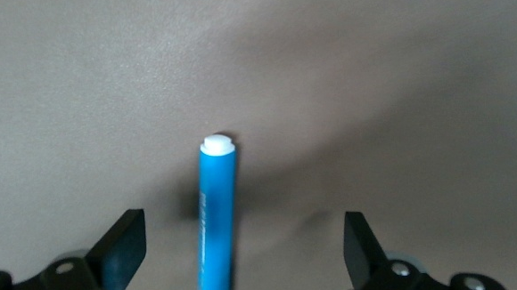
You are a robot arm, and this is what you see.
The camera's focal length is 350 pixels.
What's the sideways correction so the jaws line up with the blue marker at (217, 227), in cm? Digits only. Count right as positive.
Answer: -1.4
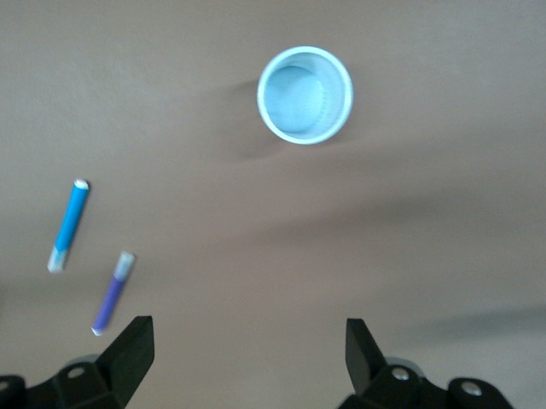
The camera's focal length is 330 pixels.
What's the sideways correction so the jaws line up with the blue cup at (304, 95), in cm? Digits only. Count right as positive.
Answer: +5.0
